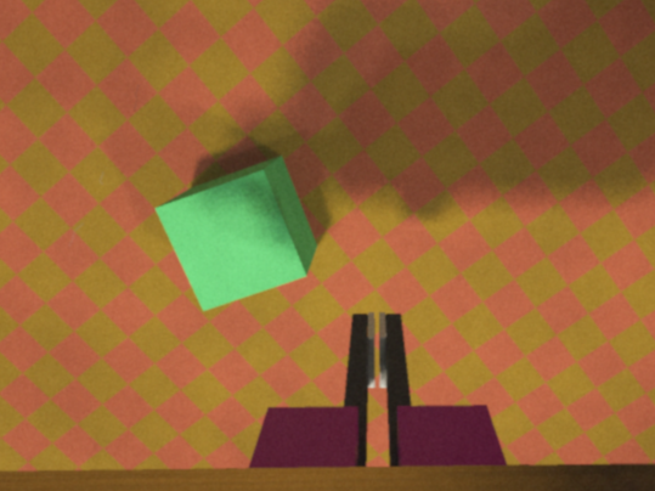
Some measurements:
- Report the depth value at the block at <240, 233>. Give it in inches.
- The depth is 7.1 in.
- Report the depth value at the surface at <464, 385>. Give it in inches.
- The depth is 8.9 in.
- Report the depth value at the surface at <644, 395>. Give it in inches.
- The depth is 8.7 in.
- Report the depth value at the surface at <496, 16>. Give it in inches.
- The depth is 7.5 in.
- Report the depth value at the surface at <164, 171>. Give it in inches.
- The depth is 8.4 in.
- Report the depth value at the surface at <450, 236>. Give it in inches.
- The depth is 8.3 in.
